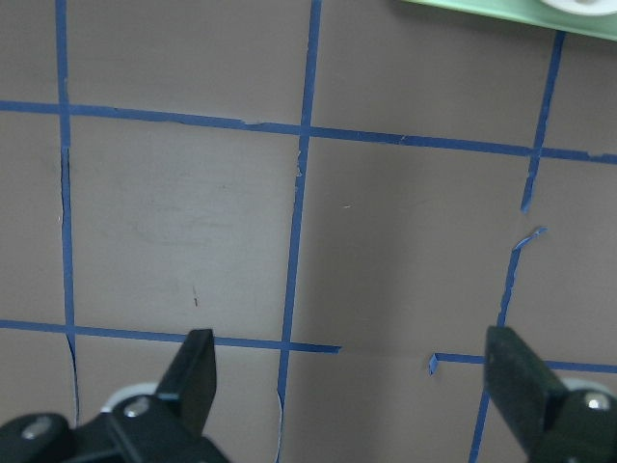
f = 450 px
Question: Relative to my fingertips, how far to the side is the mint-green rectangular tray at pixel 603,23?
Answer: 0.258m to the right

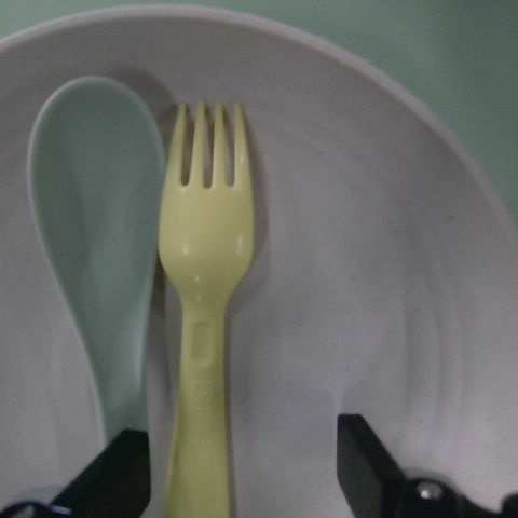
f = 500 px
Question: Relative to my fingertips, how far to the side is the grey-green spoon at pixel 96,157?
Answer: 0.042m to the left

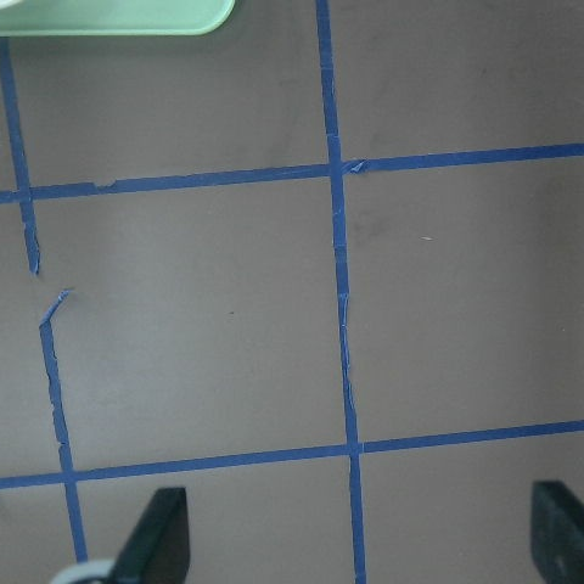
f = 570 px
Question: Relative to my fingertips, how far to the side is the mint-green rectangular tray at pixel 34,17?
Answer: 0.220m to the left

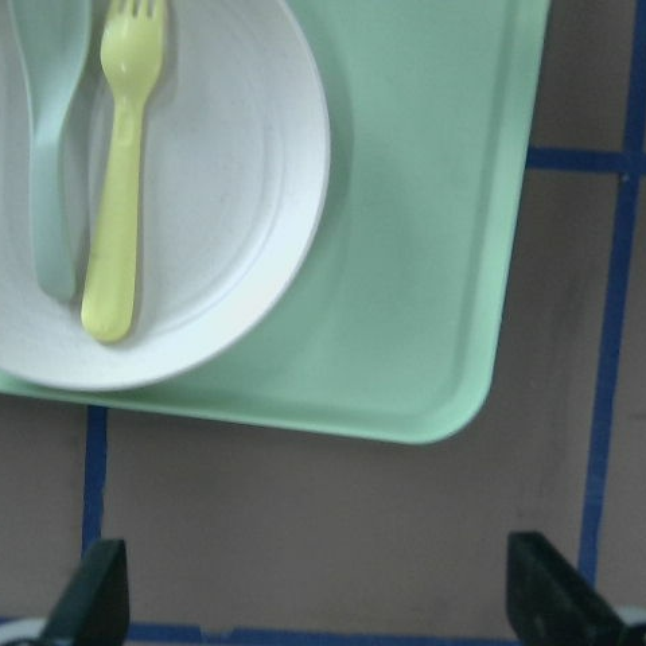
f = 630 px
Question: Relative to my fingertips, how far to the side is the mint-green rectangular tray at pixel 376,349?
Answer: 0.038m to the right

